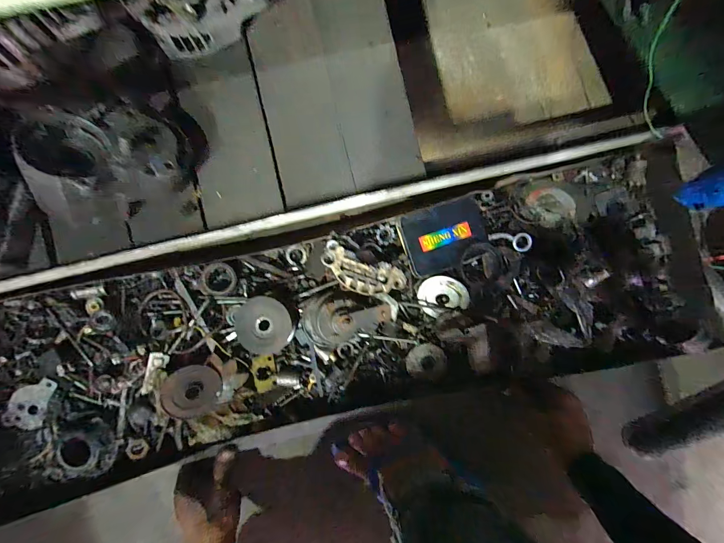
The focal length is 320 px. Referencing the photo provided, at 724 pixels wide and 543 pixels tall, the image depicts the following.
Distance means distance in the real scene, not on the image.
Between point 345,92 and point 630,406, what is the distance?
2.130 ft

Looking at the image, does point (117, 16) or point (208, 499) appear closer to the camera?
point (117, 16)

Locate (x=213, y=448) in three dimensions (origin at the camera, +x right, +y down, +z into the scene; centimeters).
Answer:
(-20.7, 24.7, 44.8)

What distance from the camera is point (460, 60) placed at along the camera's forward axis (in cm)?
52.7

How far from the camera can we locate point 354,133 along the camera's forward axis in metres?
0.39

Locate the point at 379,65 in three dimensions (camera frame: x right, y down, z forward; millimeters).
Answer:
(22, -250, 389)

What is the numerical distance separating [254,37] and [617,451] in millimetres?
801

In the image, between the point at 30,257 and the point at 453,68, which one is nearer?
the point at 30,257

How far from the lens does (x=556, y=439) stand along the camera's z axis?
1.448 feet

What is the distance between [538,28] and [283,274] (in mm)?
579

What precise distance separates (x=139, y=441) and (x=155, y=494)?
0.13 m

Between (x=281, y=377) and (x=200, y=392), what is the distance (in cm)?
11.1

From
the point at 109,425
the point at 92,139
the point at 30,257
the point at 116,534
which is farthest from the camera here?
the point at 116,534

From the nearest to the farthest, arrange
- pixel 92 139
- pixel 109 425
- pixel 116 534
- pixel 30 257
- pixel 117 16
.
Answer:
pixel 92 139, pixel 117 16, pixel 30 257, pixel 109 425, pixel 116 534

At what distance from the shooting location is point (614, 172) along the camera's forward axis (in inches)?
20.49

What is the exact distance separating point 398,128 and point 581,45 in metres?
0.41

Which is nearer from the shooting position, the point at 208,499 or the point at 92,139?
the point at 92,139

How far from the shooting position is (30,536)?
1.670 ft

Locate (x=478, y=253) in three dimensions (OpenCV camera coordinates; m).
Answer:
(0.175, -0.027, 0.482)

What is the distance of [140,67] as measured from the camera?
37.0cm

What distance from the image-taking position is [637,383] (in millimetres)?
529

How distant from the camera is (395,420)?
18.96 inches

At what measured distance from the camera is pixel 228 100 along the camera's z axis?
38.9 centimetres
